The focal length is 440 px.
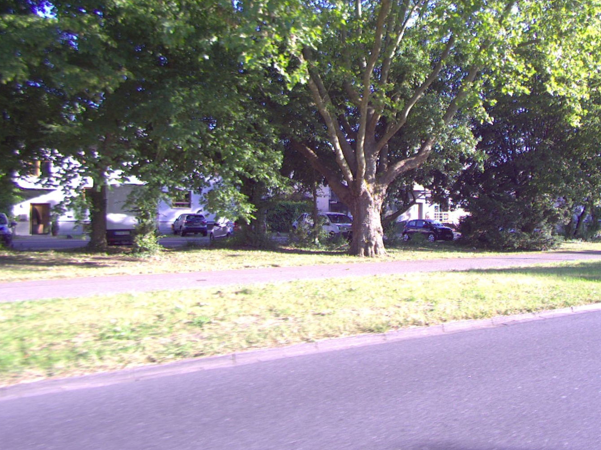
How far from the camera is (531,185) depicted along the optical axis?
71.6 feet

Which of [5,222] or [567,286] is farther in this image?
[5,222]

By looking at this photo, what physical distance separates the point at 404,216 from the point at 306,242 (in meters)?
30.4

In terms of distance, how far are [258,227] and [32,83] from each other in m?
8.67

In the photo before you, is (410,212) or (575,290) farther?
(410,212)

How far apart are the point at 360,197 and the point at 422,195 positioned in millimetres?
33933

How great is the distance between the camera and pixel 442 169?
21120 mm

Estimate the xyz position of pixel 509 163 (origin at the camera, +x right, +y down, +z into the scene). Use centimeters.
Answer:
(1168, -332, 2344)

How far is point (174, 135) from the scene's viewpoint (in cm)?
1057

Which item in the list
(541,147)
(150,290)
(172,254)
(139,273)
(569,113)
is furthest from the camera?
(541,147)

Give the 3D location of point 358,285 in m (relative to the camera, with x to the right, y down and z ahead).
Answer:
(1.09, 1.08, 8.15)

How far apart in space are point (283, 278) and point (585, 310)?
5.63 m

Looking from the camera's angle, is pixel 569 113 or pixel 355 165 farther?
pixel 569 113

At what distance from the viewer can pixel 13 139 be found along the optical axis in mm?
15996

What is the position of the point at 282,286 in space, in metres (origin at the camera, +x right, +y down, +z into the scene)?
(-0.31, 1.08, 8.12)

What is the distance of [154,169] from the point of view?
1241 centimetres

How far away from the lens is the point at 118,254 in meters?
14.6

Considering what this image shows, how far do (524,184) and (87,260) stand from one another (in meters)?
21.0

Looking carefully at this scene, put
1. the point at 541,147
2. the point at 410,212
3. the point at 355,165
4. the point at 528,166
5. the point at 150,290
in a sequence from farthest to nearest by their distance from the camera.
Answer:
the point at 410,212
the point at 528,166
the point at 541,147
the point at 355,165
the point at 150,290

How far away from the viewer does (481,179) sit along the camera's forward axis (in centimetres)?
2365

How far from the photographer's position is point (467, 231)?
22993 millimetres

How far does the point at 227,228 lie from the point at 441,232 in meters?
13.2

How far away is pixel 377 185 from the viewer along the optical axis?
17391 millimetres
